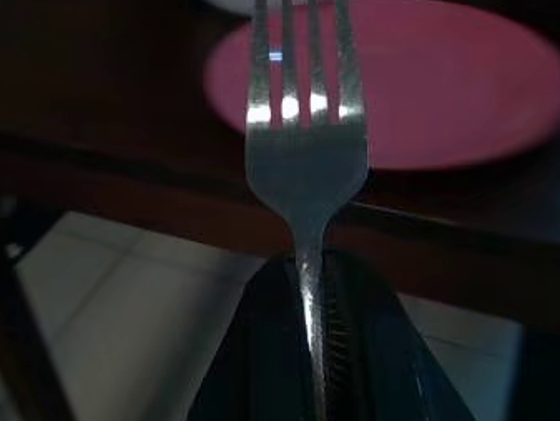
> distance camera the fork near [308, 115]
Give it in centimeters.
Approximately 12 centimeters.
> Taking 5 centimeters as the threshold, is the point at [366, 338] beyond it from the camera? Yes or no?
Yes.
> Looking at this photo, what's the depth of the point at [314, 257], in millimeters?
Close to 109 millimeters.
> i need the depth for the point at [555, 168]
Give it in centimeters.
Maybe 32 centimeters.
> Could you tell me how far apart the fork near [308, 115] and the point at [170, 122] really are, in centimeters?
I'd say 26 centimeters.
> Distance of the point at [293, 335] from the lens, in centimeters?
Somewhere near 8 centimeters.
